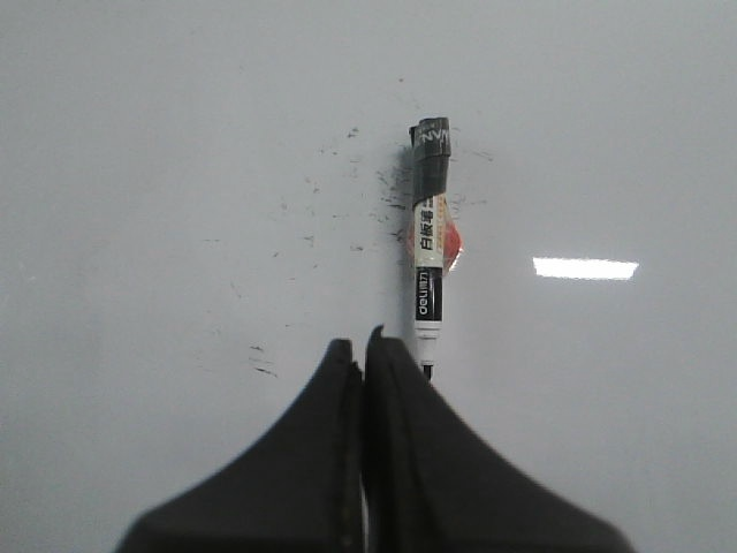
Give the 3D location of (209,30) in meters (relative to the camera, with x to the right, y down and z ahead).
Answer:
(-0.094, -0.130, 0.334)

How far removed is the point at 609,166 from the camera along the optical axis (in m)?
0.319

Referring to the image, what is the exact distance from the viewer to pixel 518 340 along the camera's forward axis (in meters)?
0.315

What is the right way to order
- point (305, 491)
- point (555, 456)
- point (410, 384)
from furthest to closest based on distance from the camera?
point (555, 456) → point (410, 384) → point (305, 491)

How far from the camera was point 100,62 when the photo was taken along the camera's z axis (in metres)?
0.335

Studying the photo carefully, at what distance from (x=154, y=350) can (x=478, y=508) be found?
0.295 m

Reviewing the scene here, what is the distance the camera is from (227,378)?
31.9cm

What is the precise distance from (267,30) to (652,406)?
30.2 cm

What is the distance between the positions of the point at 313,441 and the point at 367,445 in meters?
0.032

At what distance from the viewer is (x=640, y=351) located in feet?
1.021

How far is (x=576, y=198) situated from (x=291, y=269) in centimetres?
16.5

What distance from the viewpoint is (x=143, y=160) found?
329mm

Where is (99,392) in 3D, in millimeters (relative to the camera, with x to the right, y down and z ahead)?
(-153, 80, 322)

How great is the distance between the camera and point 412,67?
1.076 ft

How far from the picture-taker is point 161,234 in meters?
0.325

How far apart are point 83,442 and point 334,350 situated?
27.3 cm

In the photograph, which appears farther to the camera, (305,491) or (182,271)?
(182,271)

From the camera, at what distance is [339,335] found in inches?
12.51

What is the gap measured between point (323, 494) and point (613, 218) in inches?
11.65

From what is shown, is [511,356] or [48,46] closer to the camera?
[511,356]

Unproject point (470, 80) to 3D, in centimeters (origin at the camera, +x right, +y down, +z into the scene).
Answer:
(5.8, -9.8, 32.6)

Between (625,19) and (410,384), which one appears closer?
(410,384)

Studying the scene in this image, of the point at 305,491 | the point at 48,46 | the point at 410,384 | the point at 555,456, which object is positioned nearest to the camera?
the point at 305,491
